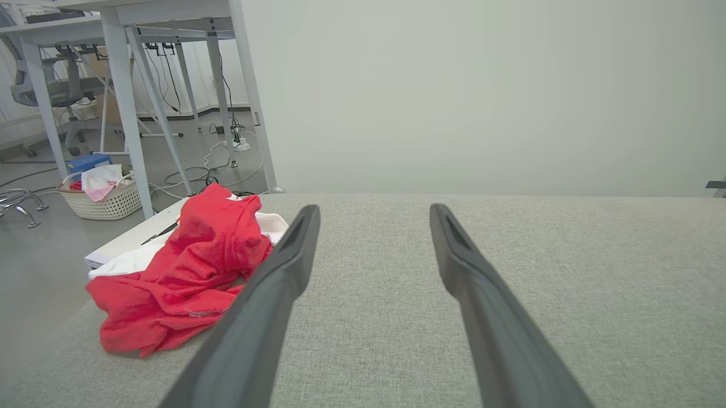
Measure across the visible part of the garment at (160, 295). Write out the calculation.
Physical span ≈ 16.7 cm
Edges: (102, 344), (254, 217)
Span in the image = √((254 − 102)² + (344 − 217)²) = 198 px
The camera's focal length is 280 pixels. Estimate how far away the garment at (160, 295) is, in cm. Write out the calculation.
Distance from the camera = focal length × physical span ÷ span in the image = 280 × 16.7 ÷ 198 = 23.6 cm
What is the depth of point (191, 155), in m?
1.84
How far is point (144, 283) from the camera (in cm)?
23.6
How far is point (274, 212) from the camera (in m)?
0.45
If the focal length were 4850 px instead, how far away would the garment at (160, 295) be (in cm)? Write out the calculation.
Distance from the camera = focal length × physical span ÷ span in the image = 4850 × 16.7 ÷ 198 = 409.1 cm
